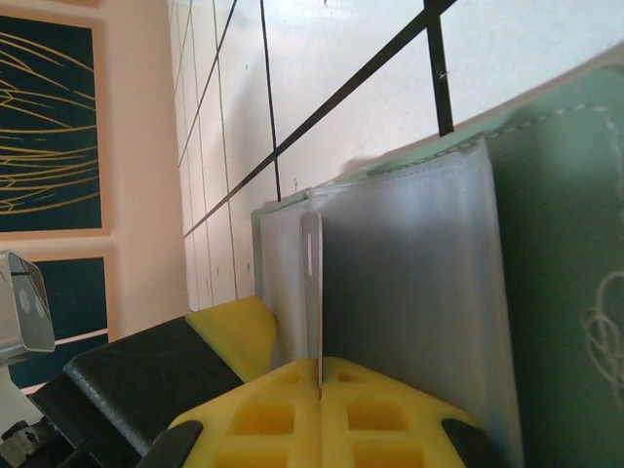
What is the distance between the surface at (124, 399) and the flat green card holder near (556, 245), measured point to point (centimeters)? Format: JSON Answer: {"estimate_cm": 11.4}
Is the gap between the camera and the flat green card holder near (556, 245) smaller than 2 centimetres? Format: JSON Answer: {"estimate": false}
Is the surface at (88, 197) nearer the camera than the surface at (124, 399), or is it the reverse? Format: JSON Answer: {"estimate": "surface at (124, 399)"}
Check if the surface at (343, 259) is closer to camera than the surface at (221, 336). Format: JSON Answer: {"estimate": true}
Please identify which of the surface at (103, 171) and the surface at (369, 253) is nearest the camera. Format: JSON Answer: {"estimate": "surface at (369, 253)"}
